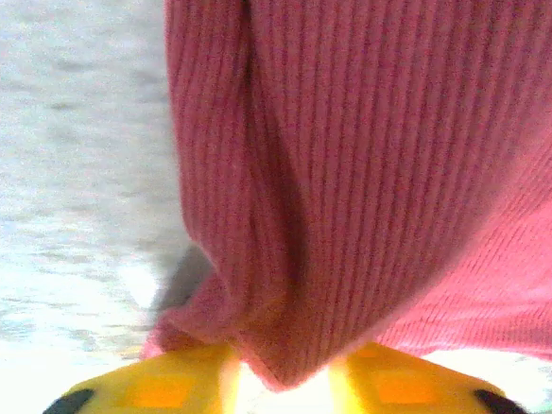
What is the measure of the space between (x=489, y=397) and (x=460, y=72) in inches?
2.04

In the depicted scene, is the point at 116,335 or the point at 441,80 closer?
the point at 441,80

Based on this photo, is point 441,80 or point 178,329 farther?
point 178,329

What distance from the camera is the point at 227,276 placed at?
2.57 inches

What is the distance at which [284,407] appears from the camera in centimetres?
12.2

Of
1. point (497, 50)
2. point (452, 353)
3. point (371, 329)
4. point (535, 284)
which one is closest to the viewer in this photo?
point (497, 50)

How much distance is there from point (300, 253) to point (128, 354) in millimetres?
55

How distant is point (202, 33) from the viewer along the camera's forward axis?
0.047 meters

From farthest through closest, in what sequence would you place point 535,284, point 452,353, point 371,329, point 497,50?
1. point 452,353
2. point 535,284
3. point 371,329
4. point 497,50

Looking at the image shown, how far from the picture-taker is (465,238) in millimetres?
62

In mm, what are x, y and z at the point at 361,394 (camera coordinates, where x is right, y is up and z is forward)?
(15, -32, 62)

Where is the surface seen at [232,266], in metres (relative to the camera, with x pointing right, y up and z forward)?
(-0.007, -0.010, 0.064)

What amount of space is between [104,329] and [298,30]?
74 millimetres

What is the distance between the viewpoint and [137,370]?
7.0 cm

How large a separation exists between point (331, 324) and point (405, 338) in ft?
0.131

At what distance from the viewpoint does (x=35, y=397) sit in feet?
0.313

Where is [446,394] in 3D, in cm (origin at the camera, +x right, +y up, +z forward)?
(2.9, -3.2, 6.2)

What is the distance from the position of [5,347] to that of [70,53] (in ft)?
0.229

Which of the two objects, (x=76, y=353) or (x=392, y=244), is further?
(x=76, y=353)

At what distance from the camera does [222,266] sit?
0.065 m

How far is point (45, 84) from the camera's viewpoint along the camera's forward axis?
0.049 meters

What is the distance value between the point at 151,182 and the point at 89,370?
60 millimetres

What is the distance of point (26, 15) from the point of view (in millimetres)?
44
